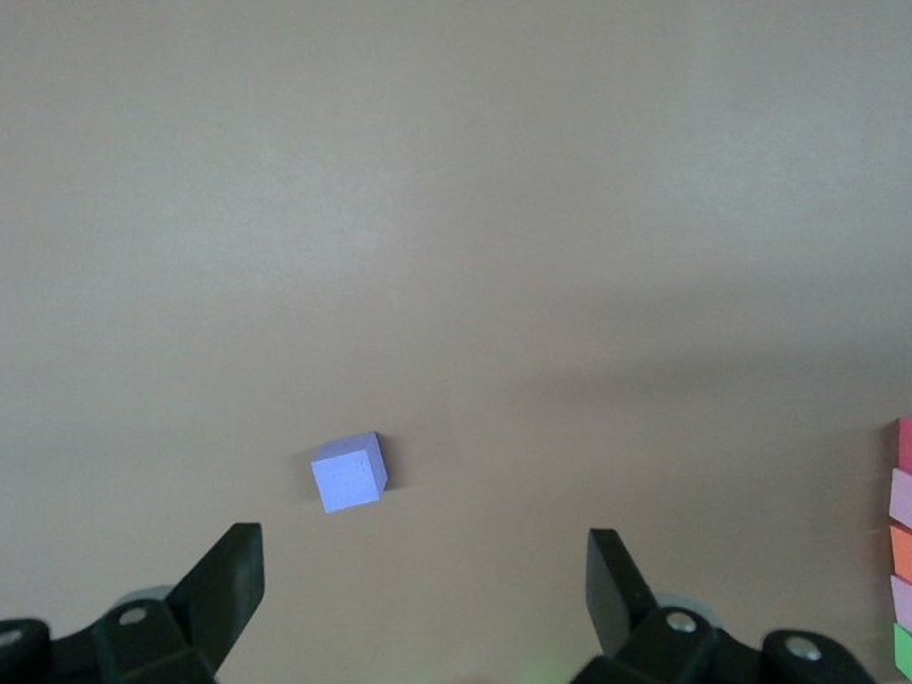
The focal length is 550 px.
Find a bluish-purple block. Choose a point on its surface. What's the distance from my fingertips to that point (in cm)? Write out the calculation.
Where the fingertips would meet: at (425, 556), depth ≈ 16.4 cm
Bluish-purple block: at (349, 470), depth ≈ 58.6 cm
Forward = object depth - fingertip depth = 58.6 - 16.4 = 42.2 cm
Right of the fingertips ≈ -10.7 cm
Down from the fingertips ≈ 6.8 cm
Total distance = √(forward² + right² + down²) = √(42.2² + (-10.7)² + 6.8²) = 44.1 cm
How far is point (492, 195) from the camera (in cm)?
59.0
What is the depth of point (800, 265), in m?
0.60
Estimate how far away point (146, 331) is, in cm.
62.0
